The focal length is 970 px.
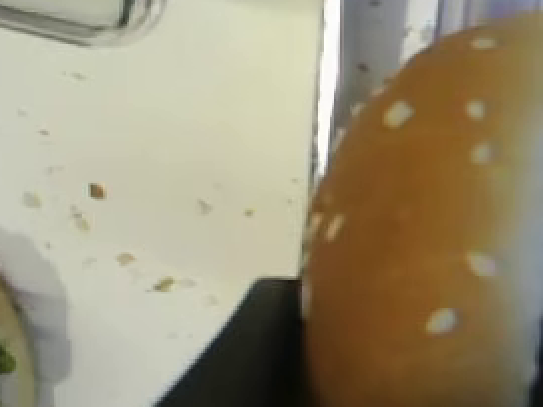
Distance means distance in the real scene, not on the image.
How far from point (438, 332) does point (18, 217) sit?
17.1cm

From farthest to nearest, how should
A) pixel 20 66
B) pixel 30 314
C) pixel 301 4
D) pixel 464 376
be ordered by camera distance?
pixel 30 314 > pixel 20 66 > pixel 301 4 > pixel 464 376

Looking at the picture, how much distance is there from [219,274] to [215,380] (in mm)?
127

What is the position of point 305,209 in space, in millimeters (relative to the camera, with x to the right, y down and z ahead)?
(7, 1, 207)

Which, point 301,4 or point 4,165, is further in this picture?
point 4,165

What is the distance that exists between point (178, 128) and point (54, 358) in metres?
0.07

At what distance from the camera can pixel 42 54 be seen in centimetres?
21.4

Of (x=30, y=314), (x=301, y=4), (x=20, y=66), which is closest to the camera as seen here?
(x=301, y=4)

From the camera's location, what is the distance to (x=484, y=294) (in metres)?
0.08

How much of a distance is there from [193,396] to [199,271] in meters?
0.13

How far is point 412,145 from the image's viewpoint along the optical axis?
8.8 cm

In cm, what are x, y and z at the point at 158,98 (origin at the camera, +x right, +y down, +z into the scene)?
(-2.4, -2.2, 20.8)

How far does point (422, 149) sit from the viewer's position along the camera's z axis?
0.09 m

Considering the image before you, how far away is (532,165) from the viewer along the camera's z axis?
3.44 inches

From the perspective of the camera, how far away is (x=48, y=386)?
0.841ft

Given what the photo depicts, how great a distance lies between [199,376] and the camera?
0.10 m

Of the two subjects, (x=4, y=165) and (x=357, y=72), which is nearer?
(x=357, y=72)

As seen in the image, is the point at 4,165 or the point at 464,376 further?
the point at 4,165

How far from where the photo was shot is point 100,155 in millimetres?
220

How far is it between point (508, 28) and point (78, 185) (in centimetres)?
14.5

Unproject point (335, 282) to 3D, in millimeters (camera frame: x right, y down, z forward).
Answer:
(6, 7, 88)

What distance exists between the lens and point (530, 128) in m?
0.09
